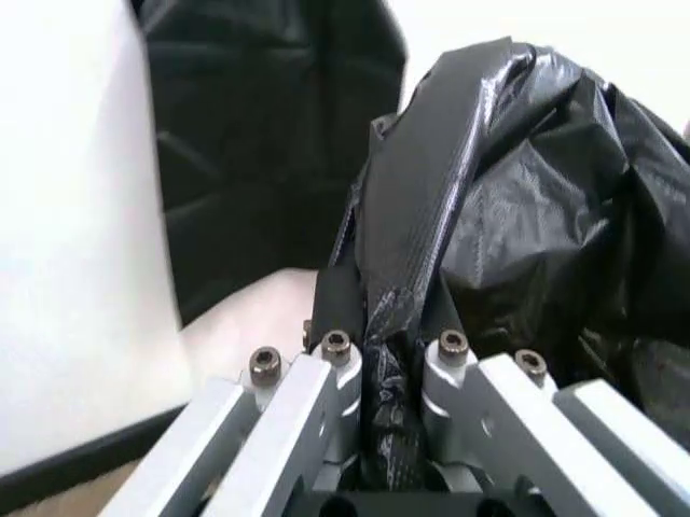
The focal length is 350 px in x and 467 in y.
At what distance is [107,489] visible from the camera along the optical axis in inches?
18.76

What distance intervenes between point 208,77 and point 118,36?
83mm

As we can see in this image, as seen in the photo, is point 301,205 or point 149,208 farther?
point 301,205

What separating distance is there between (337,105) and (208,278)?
0.221 meters

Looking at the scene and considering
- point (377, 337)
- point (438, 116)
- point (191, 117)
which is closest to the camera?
point (377, 337)

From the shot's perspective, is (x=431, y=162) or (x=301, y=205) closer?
(x=431, y=162)

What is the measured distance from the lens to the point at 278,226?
1.492 feet

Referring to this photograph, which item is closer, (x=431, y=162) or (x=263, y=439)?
(x=263, y=439)

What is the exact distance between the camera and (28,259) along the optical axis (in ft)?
1.141

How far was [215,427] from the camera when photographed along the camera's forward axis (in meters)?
0.072

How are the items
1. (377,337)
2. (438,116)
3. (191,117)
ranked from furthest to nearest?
(191,117)
(438,116)
(377,337)

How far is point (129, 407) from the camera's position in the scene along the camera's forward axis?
0.478m

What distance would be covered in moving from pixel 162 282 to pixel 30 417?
0.622ft

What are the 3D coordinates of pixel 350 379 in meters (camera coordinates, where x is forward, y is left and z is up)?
(0.089, -0.002, -0.023)

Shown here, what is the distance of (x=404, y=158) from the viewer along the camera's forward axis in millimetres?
121

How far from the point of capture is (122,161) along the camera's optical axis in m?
0.359

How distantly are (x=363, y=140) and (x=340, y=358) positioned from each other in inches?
15.49

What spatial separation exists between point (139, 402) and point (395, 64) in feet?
1.592

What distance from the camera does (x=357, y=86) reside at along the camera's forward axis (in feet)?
1.396

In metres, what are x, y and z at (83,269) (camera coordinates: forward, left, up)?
(0.378, 0.284, -0.008)

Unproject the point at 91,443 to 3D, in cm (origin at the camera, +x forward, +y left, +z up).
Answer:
(46.6, 33.9, -18.5)

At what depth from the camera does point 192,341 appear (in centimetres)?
49.1

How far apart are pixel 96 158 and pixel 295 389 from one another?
37.1cm
